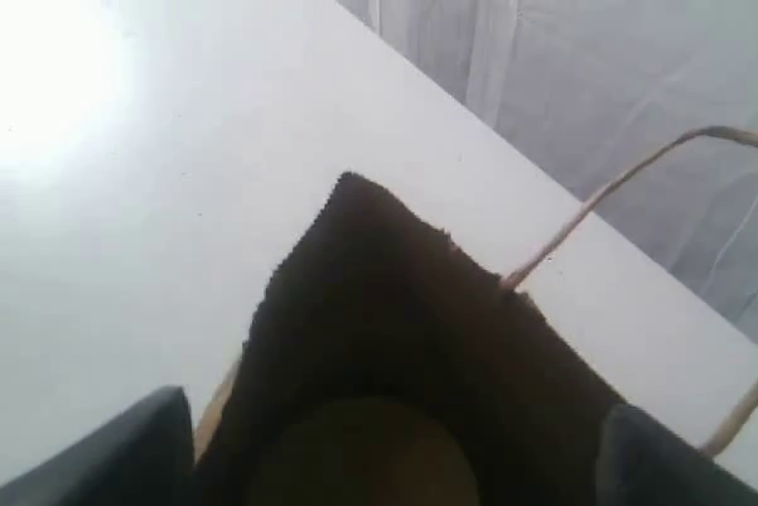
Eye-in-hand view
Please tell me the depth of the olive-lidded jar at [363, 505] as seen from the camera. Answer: About 23.9 centimetres
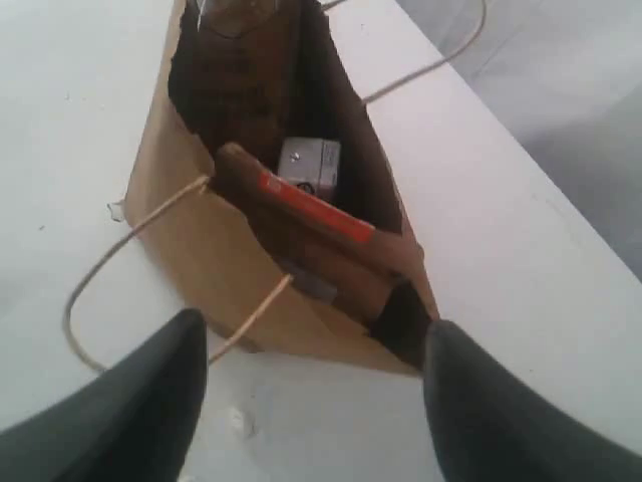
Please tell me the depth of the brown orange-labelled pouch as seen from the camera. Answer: About 25.8 centimetres
